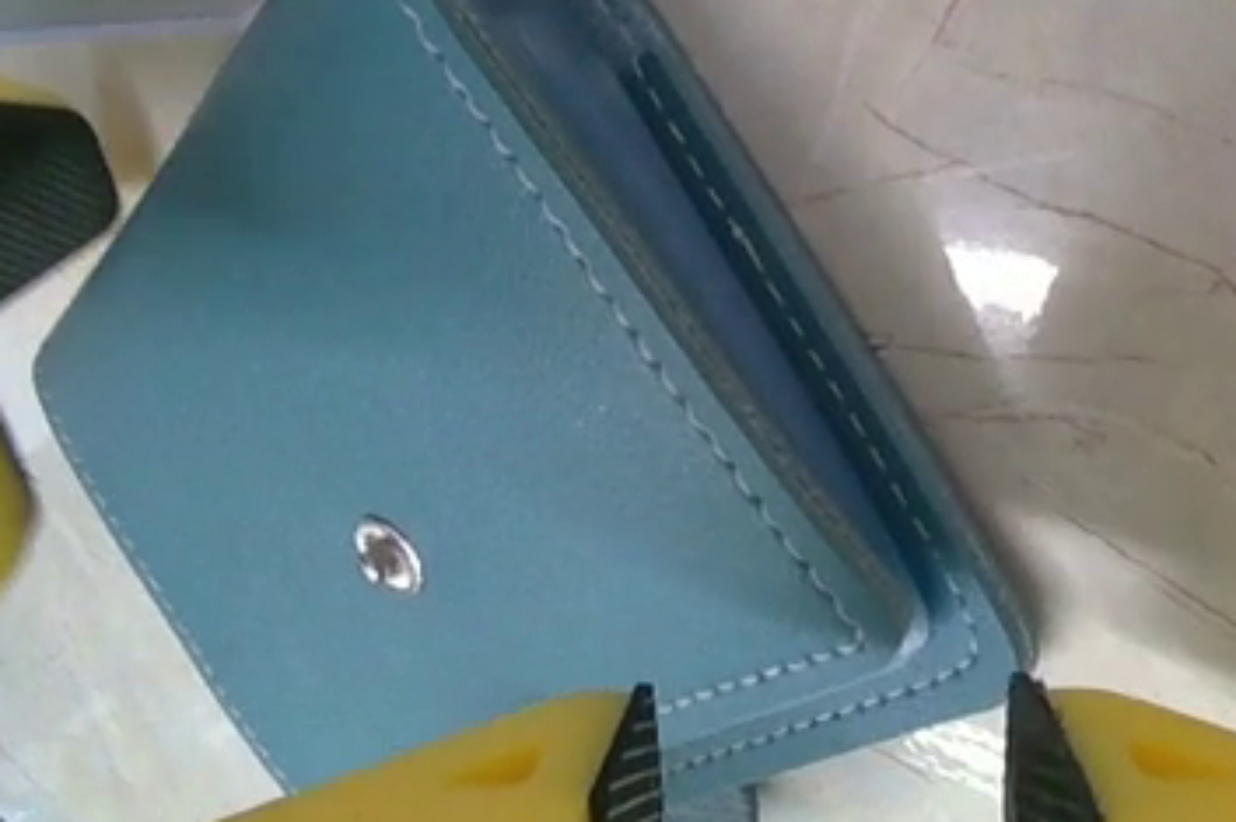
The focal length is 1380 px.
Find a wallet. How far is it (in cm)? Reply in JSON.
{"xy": [463, 397], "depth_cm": 11.5}
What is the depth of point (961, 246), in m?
0.101
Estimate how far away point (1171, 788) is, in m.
0.073
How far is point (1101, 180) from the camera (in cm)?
9.2
